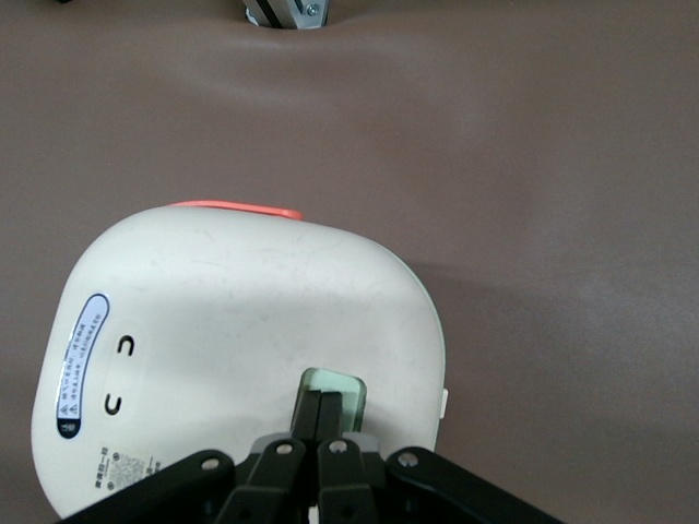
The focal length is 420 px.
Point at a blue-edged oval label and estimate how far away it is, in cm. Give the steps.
Location: (82, 366)
Edges: (61, 435), (96, 293)
Size in pixels = sqrt((96 - 61)**2 + (435 - 293)**2) = 146 px
Actual size ~ 6.2 cm
Distance = focal length * actual size / size in pixels = 420 * 6.2 / 146 = 17.8 cm
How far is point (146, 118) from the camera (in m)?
0.418
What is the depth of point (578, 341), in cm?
30.5
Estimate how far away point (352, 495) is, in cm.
8.3
